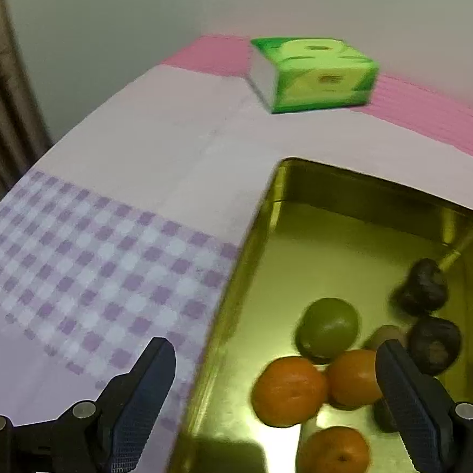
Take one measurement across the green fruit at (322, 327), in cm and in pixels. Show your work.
Actual size ≈ 3.4 cm
Edge pixels: (301, 319), (354, 340)
Size in pixels = √((354 − 301)² + (340 − 319)²) = 57 px
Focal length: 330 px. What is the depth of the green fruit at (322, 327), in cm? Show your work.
Depth = focal length × actual size ÷ size in pixels = 330 × 3.4 ÷ 57 = 19.7 cm
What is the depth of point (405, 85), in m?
0.437
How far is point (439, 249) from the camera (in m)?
0.262
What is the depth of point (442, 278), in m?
0.220
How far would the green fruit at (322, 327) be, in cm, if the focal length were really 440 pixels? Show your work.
Depth = focal length × actual size ÷ size in pixels = 440 × 3.4 ÷ 57 = 26.2 cm
